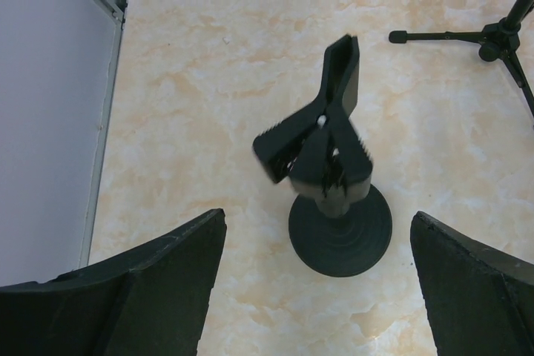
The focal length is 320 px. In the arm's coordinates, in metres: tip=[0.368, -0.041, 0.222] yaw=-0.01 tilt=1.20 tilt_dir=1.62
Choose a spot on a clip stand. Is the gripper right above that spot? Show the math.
Clip stand: pixel (331, 159)
Going straight down, the gripper lands at: (338, 256)
Gap right in the picture: about 0.010 m, after correcting for the viewing angle (in raw pixels, the point is left of the landing spot)
Gap up in the picture: about 0.021 m
Picture right, in the arm's axes = (cos(yaw), sin(yaw)) = (cos(-0.01), sin(-0.01)) = (1.000, -0.010)
Picture up, in the arm's axes = (-sin(yaw), cos(yaw)) = (0.010, 1.000)
Move = gap right * picture right + gap up * picture up = 0.010 * (1.000, -0.010) + 0.021 * (0.010, 1.000) = (0.010, 0.021) m
Goal = tip + move = (0.368, -0.041) + (0.010, 0.021) = (0.378, -0.020) m
Distance to move = sqrt(0.010^2 + 0.021^2) = 0.023 m
Lined up (within 0.02 m)? 0.023 >= 0.02, so no
